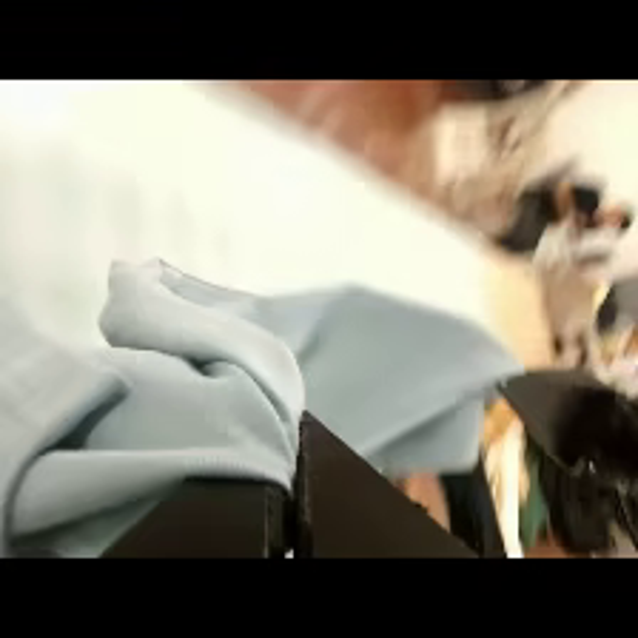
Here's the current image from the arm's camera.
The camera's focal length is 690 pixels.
### Range to the spot at 138,123? Measure in meters. A rough figure will do.
0.68

### Distance, the spot at 75,274 to the spot at 200,103? Measure in meters. A rough figure will do.
0.33

### Is the camera closer to the spot at 169,183 than to the spot at 75,274? (yes/no)
No.

### Which has more distance from the camera: the spot at 354,249 or the spot at 200,103?
spot at 354,249

### Out of the spot at 337,215 and the spot at 229,106, which one is the farther away?
spot at 337,215

